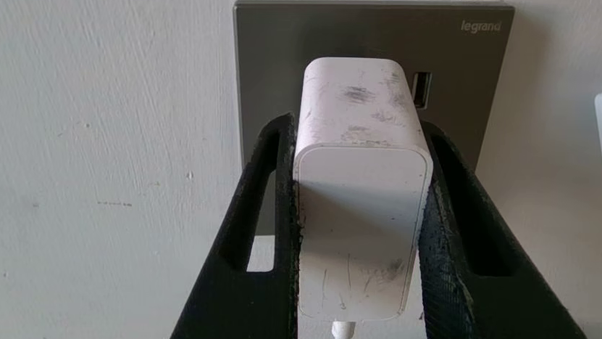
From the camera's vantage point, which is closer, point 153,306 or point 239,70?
point 239,70

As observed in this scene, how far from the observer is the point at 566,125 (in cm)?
17.1

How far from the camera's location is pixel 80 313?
0.218m

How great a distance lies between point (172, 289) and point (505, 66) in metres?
0.163

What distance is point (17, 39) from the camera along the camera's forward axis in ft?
0.486

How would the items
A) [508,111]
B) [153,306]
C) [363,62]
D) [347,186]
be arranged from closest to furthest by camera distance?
1. [347,186]
2. [363,62]
3. [508,111]
4. [153,306]

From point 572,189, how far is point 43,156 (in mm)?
204

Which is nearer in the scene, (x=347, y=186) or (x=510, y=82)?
(x=347, y=186)

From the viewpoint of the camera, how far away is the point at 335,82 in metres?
0.122

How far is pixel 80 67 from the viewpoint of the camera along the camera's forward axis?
154 millimetres

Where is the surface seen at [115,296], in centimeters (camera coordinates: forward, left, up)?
(21.2, 8.2, -5.6)

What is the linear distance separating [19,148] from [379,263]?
136 millimetres

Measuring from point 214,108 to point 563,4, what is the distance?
120 millimetres

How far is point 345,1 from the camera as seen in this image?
14.0 centimetres

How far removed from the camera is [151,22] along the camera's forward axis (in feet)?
0.480

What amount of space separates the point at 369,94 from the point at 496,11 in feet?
0.188

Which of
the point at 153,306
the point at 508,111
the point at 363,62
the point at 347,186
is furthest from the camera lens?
the point at 153,306

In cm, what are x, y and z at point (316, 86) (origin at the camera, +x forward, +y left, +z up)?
(12.2, -0.4, 2.2)

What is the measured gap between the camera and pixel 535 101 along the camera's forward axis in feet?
0.542

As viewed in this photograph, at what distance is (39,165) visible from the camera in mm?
174

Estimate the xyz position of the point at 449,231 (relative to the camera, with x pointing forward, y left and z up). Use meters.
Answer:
(0.087, -0.028, -0.011)

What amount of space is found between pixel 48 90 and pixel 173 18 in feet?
0.167

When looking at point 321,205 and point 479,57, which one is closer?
point 321,205
